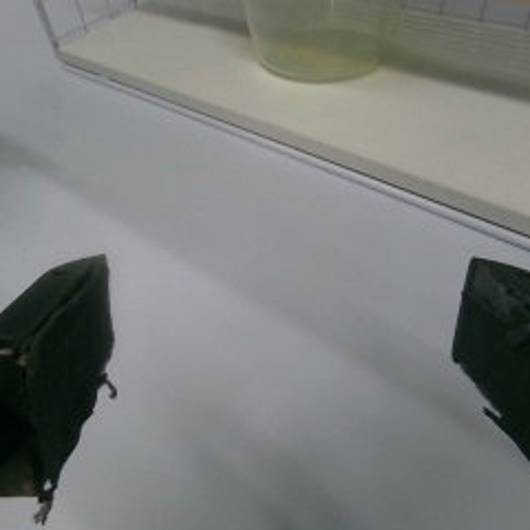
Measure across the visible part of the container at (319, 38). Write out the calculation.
True size ≈ 7.1 cm
Edge pixels: (252, 40), (383, 40)
Size in pixels = 383 - 252 = 131 px
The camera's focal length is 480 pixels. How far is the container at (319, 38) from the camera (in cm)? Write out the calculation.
Distance = focal length × true size / size in pixels = 480 × 7.1 / 131 = 26.0 cm
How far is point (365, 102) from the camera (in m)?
0.246
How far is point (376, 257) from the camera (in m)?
0.195
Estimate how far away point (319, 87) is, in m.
0.262
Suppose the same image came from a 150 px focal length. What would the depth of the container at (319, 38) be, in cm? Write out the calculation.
Distance = focal length × true size / size in pixels = 150 × 7.1 / 131 = 8.1 cm
